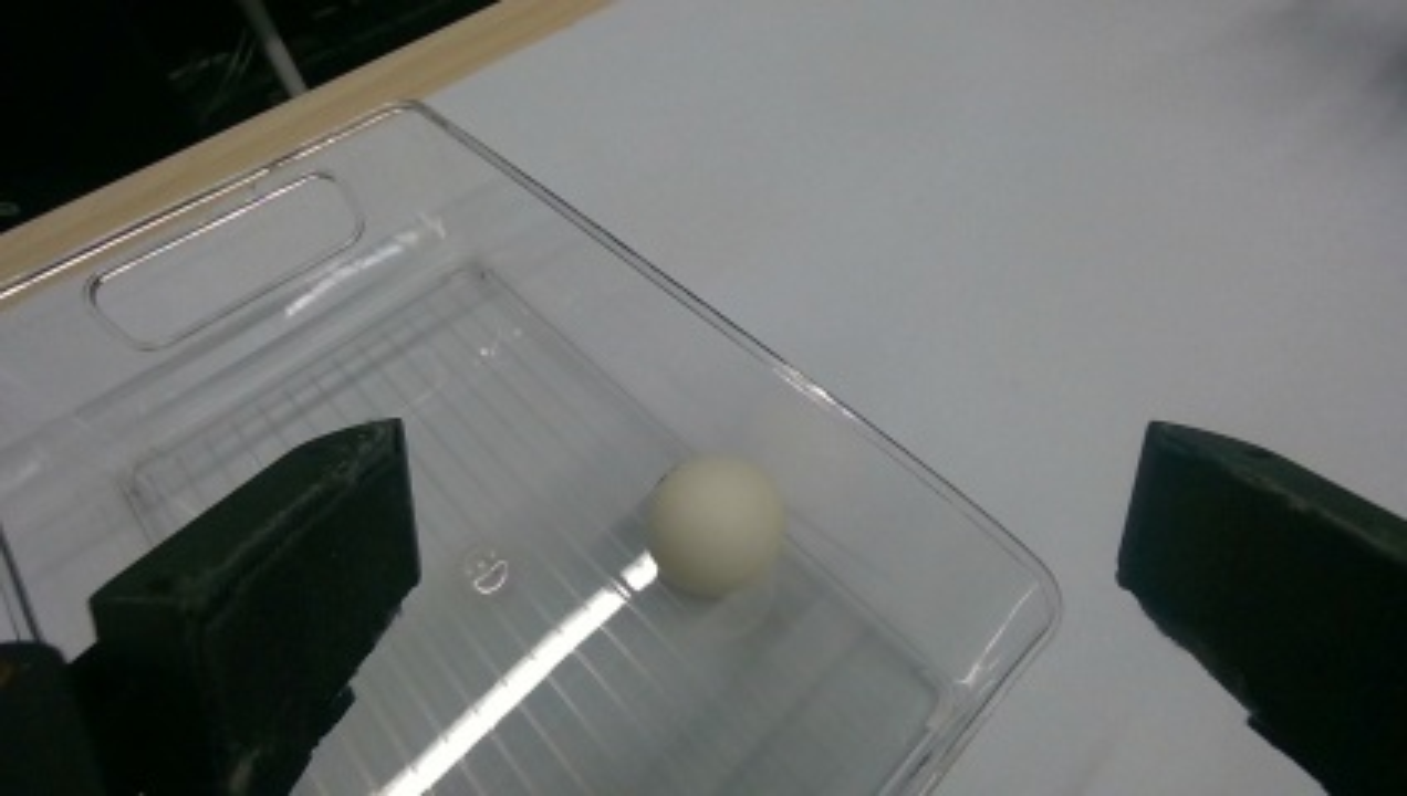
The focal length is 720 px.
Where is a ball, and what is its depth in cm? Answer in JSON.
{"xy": [715, 529], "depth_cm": 20.6}
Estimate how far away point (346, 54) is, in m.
1.727
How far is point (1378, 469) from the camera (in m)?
0.246
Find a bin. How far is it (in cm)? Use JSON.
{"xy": [223, 263], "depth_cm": 32.1}
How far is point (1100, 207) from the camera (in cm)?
33.0
